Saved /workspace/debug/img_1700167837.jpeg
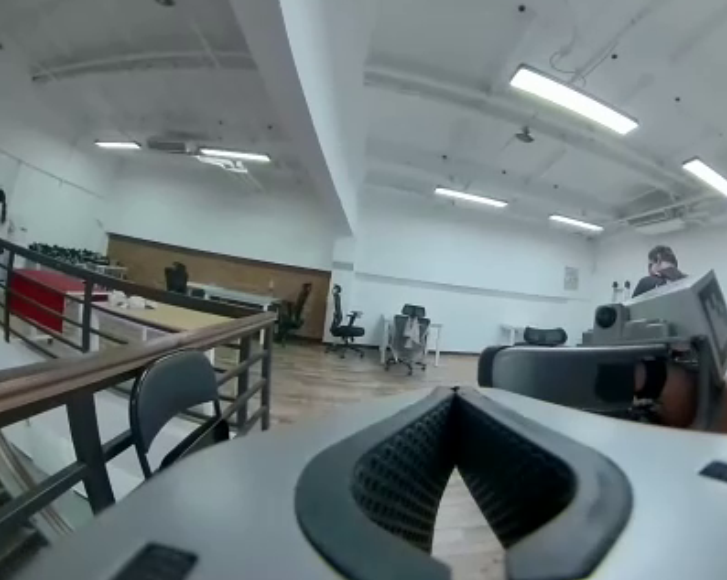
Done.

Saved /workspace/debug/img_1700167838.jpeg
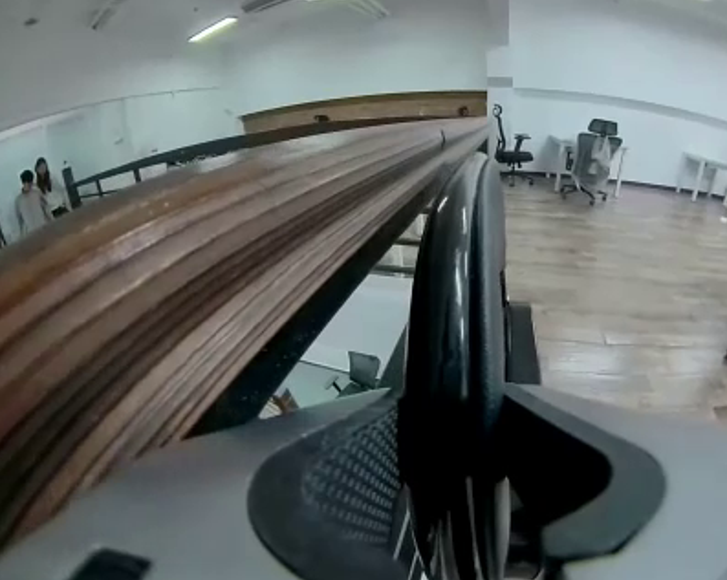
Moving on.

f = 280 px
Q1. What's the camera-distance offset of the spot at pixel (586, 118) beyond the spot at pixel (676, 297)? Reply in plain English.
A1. That's about 1.73 m.

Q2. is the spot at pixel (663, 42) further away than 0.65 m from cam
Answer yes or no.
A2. yes

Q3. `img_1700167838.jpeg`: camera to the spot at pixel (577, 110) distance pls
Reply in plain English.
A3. The spot at pixel (577, 110) sits about 2.81 m away.

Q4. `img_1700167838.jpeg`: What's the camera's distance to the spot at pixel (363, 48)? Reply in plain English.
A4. 3.72 m.

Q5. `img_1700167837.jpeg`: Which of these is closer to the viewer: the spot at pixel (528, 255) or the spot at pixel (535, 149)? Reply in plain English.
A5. The spot at pixel (535, 149) sits closer.

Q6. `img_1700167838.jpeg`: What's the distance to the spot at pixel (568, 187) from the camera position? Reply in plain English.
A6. About 2.93 m.

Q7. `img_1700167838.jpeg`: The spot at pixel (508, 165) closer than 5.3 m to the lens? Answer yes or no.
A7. yes

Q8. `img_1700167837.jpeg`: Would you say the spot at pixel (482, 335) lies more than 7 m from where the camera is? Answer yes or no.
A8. no

